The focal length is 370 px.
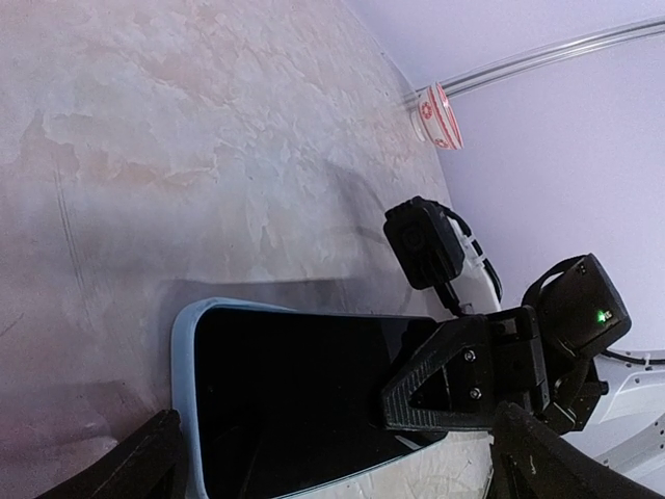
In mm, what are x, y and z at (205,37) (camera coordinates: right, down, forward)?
(-67, -110, 161)

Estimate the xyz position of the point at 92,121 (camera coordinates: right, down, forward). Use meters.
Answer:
(-0.082, -0.044, 0.101)

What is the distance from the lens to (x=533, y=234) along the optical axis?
64.1 centimetres

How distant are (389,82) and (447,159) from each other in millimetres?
301

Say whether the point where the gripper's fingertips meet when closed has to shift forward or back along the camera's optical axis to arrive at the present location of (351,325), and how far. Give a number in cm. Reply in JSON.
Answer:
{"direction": "forward", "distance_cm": 6.1}

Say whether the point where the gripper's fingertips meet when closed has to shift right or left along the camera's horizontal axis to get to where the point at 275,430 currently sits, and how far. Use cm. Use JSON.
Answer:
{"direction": "left", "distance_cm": 2.1}

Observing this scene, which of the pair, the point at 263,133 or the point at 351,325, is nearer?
the point at 351,325

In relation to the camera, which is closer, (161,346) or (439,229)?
(161,346)

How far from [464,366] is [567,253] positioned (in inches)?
22.38

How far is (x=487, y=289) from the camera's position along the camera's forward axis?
218 millimetres

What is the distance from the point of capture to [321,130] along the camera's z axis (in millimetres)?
250

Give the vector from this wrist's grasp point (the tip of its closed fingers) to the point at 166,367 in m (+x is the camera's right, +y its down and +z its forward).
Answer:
(-0.054, -0.014, 0.010)

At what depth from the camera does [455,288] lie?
22.2cm

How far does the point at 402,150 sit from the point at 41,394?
43.1 centimetres

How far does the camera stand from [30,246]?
0.076 metres

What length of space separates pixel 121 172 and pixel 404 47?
0.615 metres

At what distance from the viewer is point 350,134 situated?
0.299m

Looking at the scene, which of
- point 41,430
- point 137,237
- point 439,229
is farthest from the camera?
point 439,229

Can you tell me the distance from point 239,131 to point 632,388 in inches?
14.17

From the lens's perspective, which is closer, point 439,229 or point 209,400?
point 209,400

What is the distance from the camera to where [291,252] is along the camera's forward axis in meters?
0.184

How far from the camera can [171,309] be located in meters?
0.115

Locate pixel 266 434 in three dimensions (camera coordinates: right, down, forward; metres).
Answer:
(-0.022, 0.061, 0.111)

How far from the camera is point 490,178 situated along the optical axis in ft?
2.264

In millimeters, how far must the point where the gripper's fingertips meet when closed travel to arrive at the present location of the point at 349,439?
48

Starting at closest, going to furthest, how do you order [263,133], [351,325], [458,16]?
[351,325] → [263,133] → [458,16]

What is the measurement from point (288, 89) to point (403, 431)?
8.31 inches
